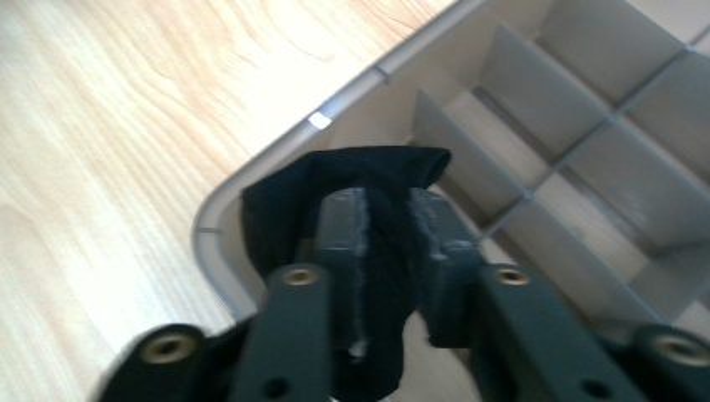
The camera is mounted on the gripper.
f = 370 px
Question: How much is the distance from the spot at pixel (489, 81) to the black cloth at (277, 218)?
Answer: Close to 7 inches.

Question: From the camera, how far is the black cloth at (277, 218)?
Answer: Its depth is about 5 inches.

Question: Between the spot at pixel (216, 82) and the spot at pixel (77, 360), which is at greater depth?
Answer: The spot at pixel (216, 82) is the farther one.

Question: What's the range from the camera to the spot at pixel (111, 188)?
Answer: It's about 9 inches away.

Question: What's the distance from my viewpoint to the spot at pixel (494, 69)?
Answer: It's 9 inches away.

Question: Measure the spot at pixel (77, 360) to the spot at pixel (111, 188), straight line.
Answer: Approximately 4 inches.

